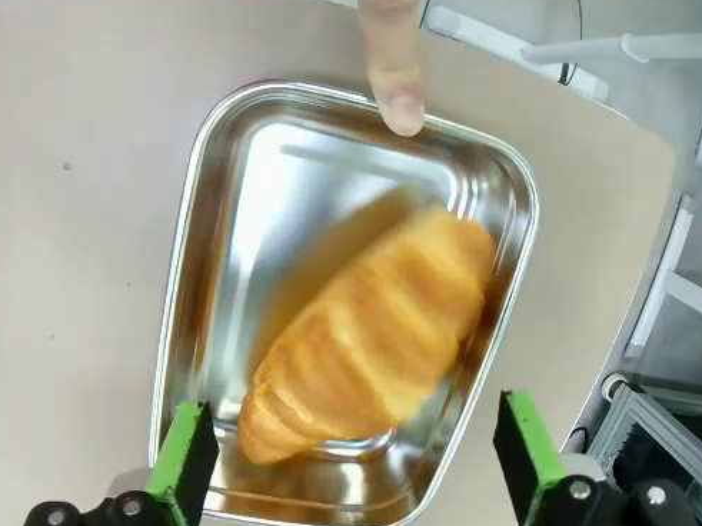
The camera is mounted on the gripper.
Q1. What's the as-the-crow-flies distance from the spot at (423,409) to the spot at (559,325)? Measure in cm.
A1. Estimated: 9.2 centimetres.

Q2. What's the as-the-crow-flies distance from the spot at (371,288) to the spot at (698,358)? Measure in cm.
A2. Estimated: 172.4 centimetres.

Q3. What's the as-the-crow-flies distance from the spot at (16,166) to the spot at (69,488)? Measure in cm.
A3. Estimated: 18.7 centimetres.

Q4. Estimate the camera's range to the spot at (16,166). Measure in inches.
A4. The camera is 7.9 inches from the spot at (16,166).

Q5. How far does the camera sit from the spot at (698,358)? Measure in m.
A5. It's roughly 1.430 metres from the lens.

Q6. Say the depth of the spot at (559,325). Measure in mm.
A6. Maybe 264 millimetres.

